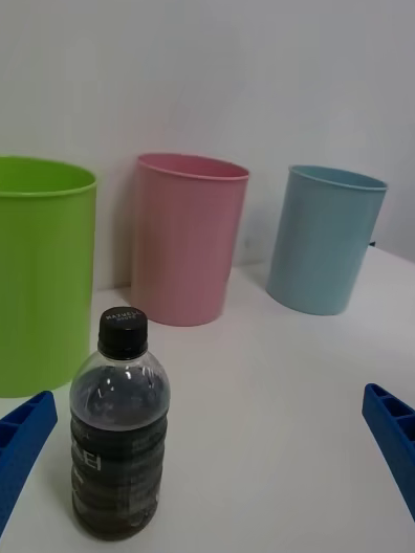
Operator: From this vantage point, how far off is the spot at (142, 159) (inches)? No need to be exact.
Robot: approximately 24 inches
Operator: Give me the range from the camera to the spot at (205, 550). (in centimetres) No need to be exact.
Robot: approximately 31 centimetres
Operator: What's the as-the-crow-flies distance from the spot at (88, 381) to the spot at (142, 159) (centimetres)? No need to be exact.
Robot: approximately 41 centimetres
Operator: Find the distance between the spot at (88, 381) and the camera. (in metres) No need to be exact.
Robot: approximately 0.27 metres
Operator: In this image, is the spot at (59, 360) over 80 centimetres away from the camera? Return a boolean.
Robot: false
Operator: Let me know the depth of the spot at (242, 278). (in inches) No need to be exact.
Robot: approximately 31 inches
